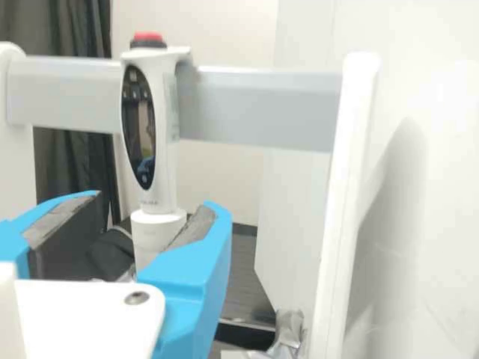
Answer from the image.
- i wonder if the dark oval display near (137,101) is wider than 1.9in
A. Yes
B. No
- B
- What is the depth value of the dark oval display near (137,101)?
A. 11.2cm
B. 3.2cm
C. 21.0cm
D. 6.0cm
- C
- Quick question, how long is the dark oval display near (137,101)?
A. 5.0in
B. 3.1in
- B
